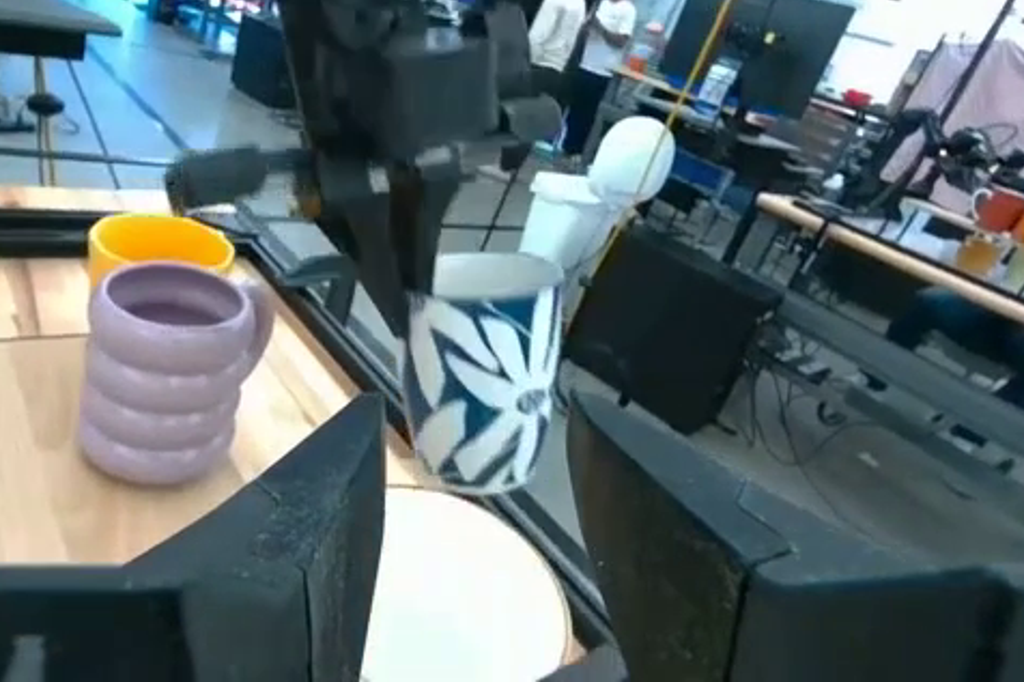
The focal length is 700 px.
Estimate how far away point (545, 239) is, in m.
2.891
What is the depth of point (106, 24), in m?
1.064
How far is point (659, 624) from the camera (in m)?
0.075
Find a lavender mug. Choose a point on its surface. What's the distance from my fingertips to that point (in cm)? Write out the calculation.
Where the fingertips would meet: at (484, 419), depth: about 10.9 cm
Lavender mug: at (173, 414), depth: about 36.9 cm
Forward = object depth - fingertip depth = 36.9 - 10.9 = 26.0 cm
Right of the fingertips: about -14.0 cm
Down from the fingertips: about 4.2 cm
Distance = sqrt(forward^2 + right^2 + down^2) = sqrt(26.0^2 + (-14.0)^2 + 4.2^2) = 29.8 cm
